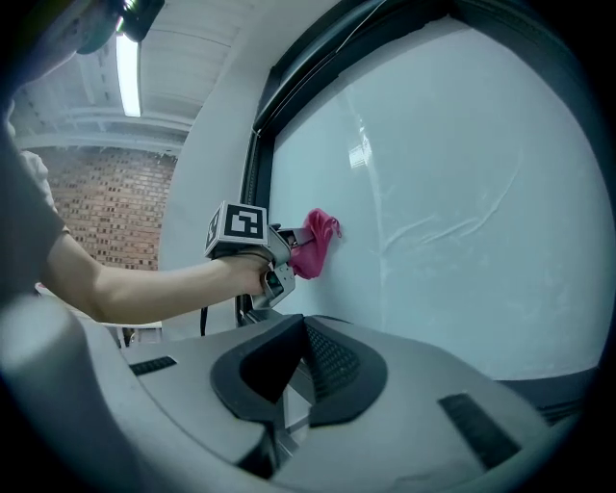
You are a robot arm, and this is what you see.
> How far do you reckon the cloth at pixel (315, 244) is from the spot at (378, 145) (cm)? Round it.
23 cm.
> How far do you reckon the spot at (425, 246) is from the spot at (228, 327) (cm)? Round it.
63 cm.
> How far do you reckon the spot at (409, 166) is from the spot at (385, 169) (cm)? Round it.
4 cm.
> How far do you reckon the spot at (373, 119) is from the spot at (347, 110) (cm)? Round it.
10 cm.
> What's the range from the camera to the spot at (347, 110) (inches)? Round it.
11 in.
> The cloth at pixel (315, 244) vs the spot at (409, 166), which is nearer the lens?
The spot at (409, 166).
